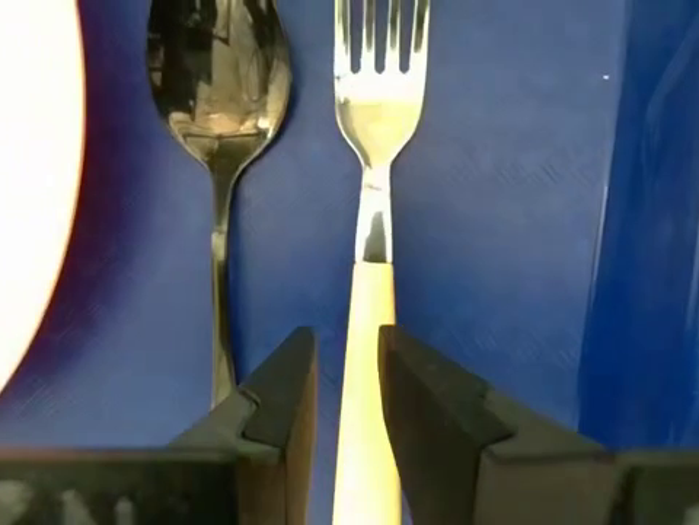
The horizontal offset in the image from the tool tip to the dark spoon at <214, 73> is three centimetres to the left.
The move that takes the tool tip to the tan-handled fork at <380, 113>, in its own frame, is one centimetre to the right, five centimetres up and three centimetres forward.
The dark spoon at <214, 73> sits twelve centimetres from the camera.
